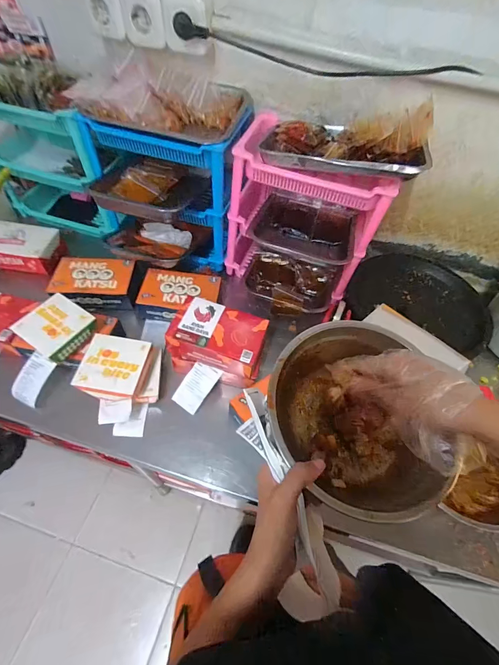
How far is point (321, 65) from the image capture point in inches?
24.62

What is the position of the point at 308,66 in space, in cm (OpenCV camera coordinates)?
(11.4, -51.5, 63.1)

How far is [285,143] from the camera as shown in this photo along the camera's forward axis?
67.3cm

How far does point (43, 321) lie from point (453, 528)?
83.2 cm

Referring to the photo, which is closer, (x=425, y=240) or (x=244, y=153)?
(x=244, y=153)

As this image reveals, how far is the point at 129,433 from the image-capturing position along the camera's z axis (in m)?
0.601

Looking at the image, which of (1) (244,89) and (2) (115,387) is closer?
(2) (115,387)

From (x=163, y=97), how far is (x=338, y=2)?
34.2 centimetres

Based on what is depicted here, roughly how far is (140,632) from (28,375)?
41.86 inches

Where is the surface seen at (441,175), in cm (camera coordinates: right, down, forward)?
(41.3, -33.8, 70.1)

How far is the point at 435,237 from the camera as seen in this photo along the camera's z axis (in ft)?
2.681

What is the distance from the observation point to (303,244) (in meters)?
0.707

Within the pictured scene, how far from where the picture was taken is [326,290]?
30.98 inches

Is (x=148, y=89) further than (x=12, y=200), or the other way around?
(x=12, y=200)

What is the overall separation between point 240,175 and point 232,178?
0.028m

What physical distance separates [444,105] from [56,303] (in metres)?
0.834

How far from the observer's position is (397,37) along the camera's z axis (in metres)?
0.563

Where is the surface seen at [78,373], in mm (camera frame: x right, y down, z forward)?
(-301, 72, 566)

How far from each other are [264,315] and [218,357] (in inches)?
9.88

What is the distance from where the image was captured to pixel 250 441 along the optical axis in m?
0.333

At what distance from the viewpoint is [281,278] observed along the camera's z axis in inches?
31.60

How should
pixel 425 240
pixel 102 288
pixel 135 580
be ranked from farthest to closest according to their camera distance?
pixel 135 580, pixel 425 240, pixel 102 288

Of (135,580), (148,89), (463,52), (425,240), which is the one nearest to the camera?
(463,52)
